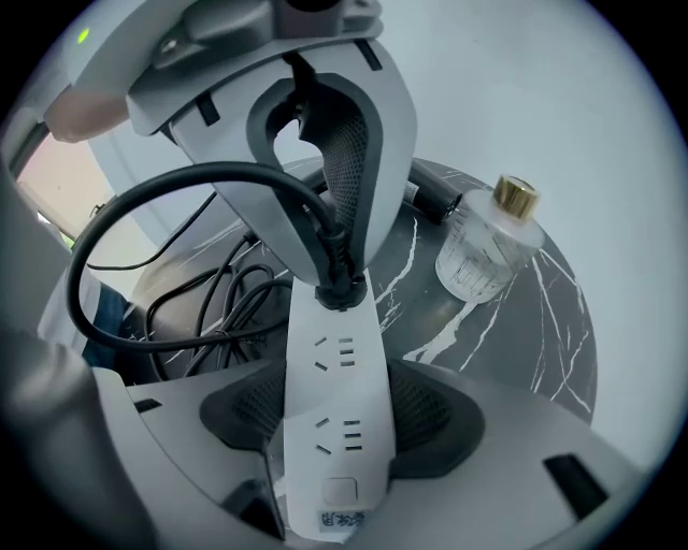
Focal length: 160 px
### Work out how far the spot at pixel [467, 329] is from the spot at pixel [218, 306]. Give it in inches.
8.9 inches.

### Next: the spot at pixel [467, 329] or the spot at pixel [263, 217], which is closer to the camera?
The spot at pixel [263, 217].

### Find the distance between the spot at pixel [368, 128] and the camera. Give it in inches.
2.4 inches.

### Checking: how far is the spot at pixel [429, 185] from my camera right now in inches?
6.4 inches.

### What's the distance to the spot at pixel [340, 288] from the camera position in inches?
4.1 inches.

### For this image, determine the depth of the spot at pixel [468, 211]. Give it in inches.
3.4 inches.

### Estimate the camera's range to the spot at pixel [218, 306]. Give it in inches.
5.4 inches.

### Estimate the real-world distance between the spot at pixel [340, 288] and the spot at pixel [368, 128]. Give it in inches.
3.6 inches.

